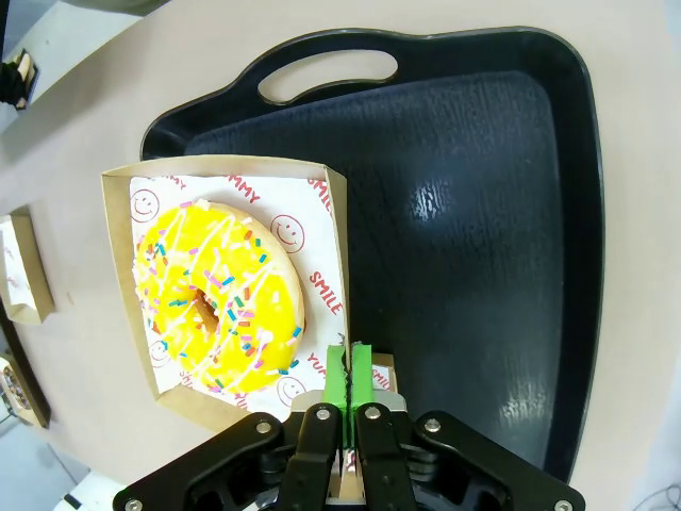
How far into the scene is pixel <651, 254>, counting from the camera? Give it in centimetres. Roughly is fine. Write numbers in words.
Eighteen centimetres
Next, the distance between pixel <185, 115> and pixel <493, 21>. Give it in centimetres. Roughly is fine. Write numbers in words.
Twenty centimetres
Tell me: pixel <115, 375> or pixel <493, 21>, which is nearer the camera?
Pixel <493, 21>
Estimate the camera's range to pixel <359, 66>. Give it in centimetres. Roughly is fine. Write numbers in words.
Twenty centimetres
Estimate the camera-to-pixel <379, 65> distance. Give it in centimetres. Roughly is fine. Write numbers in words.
Twenty centimetres
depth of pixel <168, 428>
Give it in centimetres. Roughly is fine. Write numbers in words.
Thirty-eight centimetres
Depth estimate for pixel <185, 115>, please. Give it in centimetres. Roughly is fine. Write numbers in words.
Twenty-three centimetres
